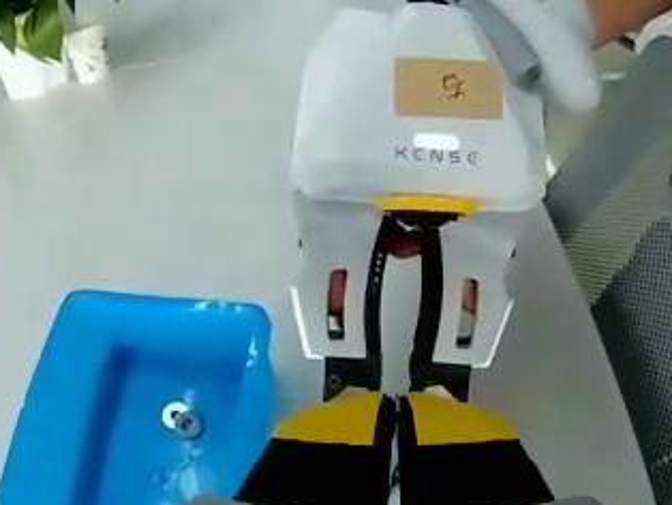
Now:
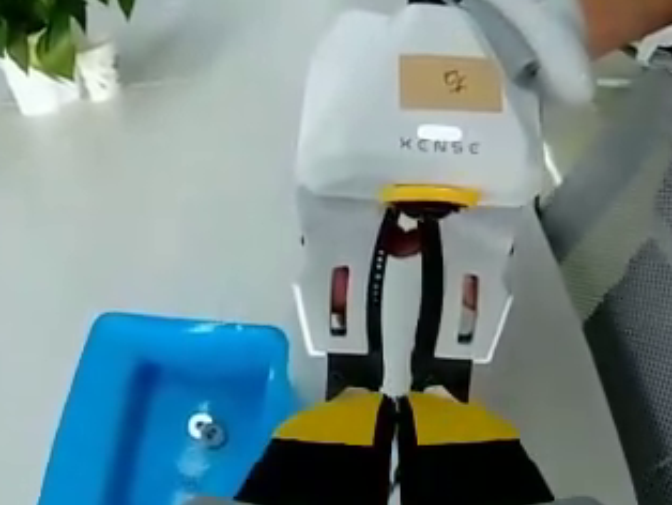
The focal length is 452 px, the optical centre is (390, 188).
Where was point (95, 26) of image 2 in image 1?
[84, 7]
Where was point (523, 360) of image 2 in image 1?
[526, 350]
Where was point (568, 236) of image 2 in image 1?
[574, 215]
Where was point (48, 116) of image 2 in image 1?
[35, 99]
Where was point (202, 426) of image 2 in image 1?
[177, 416]
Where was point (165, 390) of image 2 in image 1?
[140, 375]
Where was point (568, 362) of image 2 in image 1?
[577, 348]
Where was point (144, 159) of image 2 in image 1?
[130, 139]
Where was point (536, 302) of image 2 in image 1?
[541, 284]
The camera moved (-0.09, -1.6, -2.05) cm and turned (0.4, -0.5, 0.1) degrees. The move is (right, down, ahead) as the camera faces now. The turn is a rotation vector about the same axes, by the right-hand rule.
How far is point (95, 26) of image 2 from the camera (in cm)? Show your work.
Match in image 1: (84, 7)
Lens distortion: too large to triangulate
Estimated depth ≈ 80.9 cm
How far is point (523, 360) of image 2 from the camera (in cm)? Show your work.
Match in image 1: (526, 350)
Lens distortion: too large to triangulate
Estimated depth ≈ 26.8 cm
